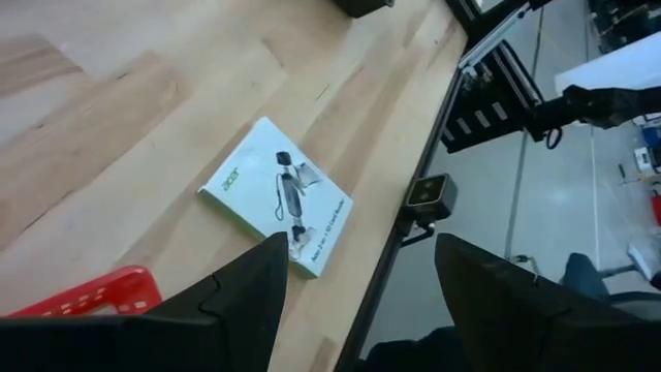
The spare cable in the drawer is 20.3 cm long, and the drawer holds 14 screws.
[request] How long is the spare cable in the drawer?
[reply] The spare cable is 20.3 cm long.
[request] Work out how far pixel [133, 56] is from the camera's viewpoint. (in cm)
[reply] Roughly 25.1 cm
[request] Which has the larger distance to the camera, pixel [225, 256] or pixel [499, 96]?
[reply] Pixel [499, 96]
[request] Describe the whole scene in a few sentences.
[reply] A light wooden table with a dark edge fills the left side, holding a thin white Acer box and part of a red plastic item with holes. Past the table's edge there is a pale grey floor, some black equipment and clutter in the background. Two dark gripper fingers show at the bottom.
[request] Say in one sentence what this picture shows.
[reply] A small white Acer box lies on a wooden tabletop, with dark gripper fingers reaching in from the bottom of the view.
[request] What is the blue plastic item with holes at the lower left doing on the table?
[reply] The plastic item with holes at the lower left is red, not blue, and it is just resting on the table.
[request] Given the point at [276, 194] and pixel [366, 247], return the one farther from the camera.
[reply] Pixel [366, 247]
